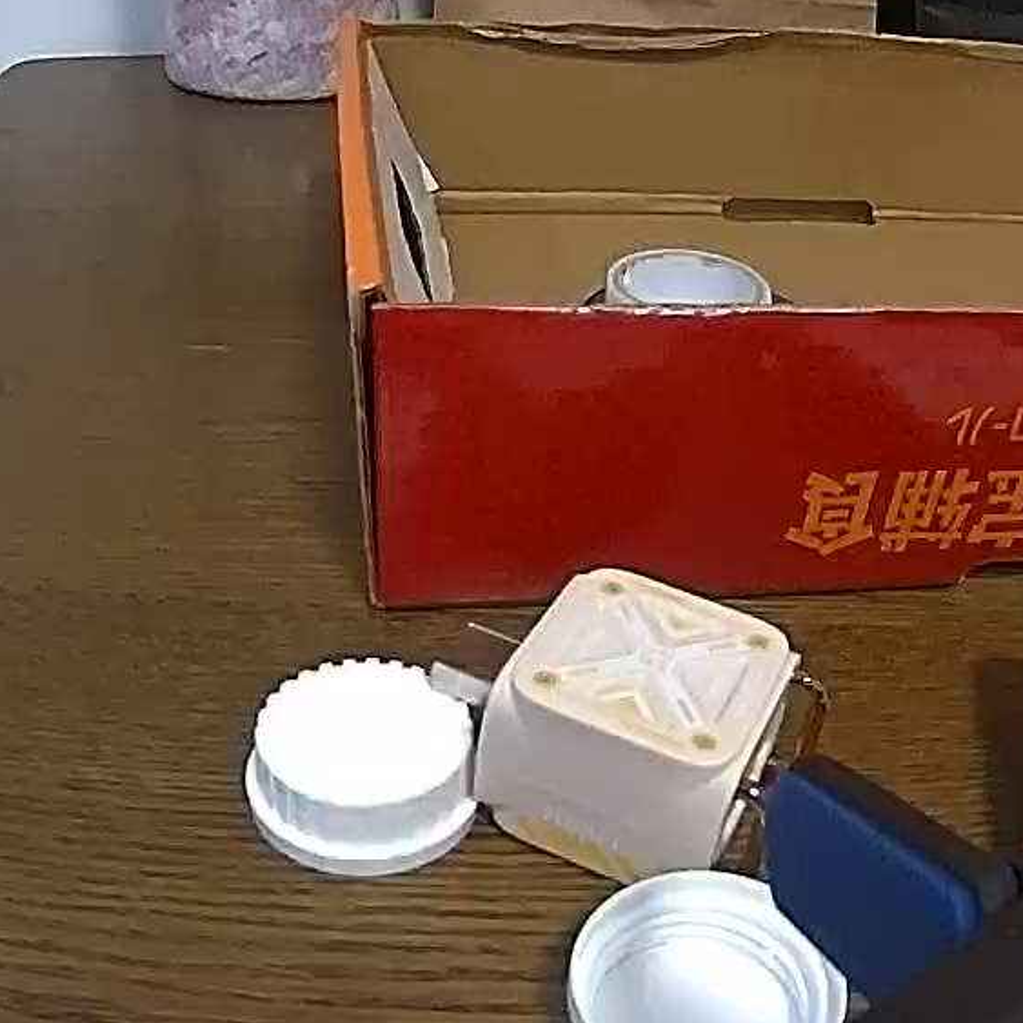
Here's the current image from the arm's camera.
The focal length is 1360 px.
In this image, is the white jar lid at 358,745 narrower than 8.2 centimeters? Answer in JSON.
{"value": true}
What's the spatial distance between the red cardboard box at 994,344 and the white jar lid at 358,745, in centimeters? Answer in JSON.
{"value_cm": 14.7}
